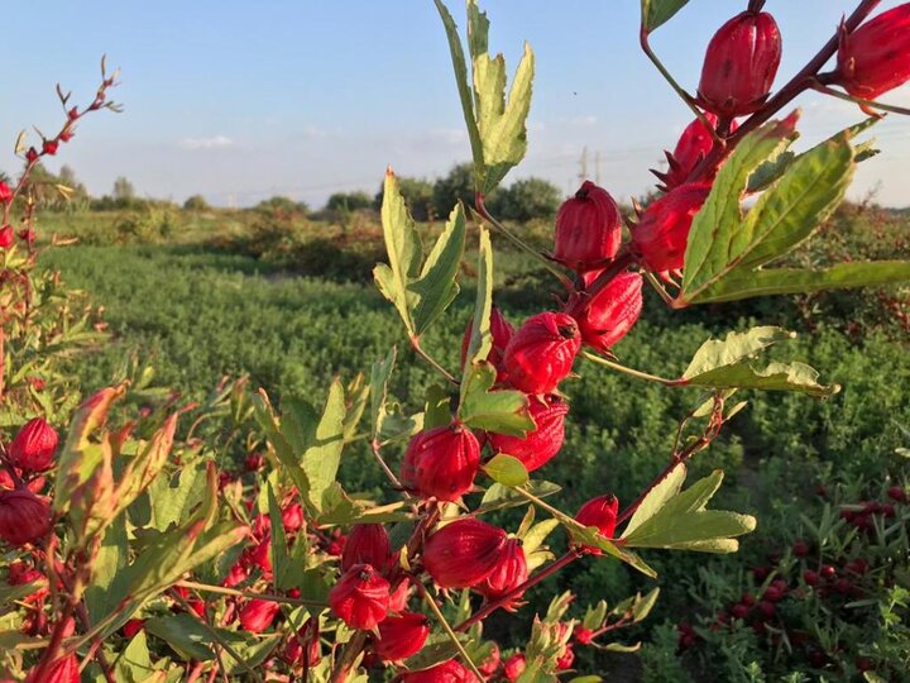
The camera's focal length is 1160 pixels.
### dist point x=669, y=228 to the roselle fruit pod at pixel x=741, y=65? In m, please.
The distance is about 0.068 m.

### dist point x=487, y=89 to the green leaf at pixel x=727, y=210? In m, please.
The distance is about 0.118 m.

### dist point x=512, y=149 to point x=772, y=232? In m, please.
The distance is about 0.131 m.

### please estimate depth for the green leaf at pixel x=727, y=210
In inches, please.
It's 15.3 in away.

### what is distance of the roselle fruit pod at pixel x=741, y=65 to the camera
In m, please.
Its depth is about 0.436 m.

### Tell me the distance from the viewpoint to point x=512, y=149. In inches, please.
It's about 18.6 in away.

